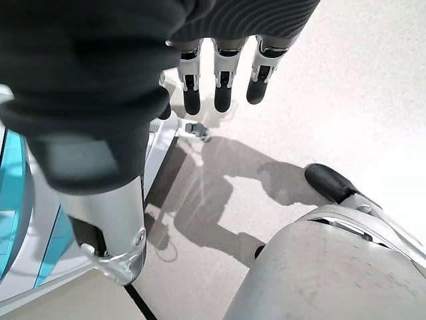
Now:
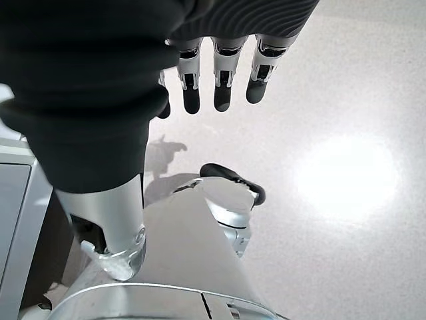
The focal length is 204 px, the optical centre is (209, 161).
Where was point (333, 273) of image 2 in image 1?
out of view
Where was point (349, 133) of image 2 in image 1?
out of view
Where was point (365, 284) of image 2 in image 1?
out of view
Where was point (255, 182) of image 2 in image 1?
[367, 196]
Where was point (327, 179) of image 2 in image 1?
out of view
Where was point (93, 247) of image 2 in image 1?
on the gripper
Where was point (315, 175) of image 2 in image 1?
out of view
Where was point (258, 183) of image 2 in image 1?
[372, 198]
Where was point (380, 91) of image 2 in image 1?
out of view
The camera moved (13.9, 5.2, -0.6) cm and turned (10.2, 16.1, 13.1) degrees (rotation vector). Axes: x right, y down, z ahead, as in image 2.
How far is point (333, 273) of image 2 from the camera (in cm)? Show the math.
In image 1: out of view, so can't triangulate
Estimated depth ≈ 56.3 cm
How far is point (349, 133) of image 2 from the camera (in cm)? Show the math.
In image 1: out of view, so can't triangulate
Estimated depth ≈ 58.7 cm
